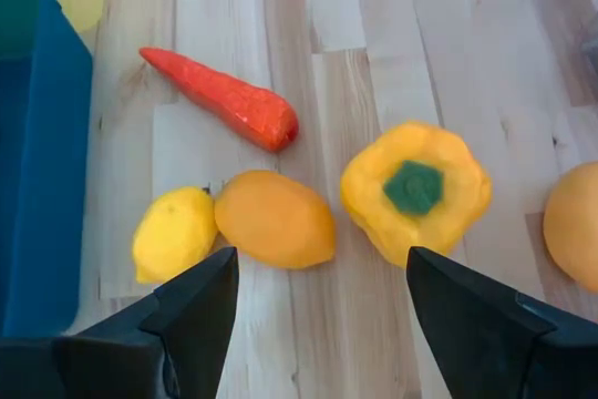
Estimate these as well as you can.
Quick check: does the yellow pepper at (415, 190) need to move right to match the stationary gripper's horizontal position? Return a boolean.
False
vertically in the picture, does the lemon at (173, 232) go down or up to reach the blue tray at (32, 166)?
Up
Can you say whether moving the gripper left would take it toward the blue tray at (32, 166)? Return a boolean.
True
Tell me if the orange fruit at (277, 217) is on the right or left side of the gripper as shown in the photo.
Left
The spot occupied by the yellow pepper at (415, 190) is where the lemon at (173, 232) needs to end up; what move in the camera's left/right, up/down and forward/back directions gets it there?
5.3 inches to the right, 0.9 inches up, 1.5 inches back
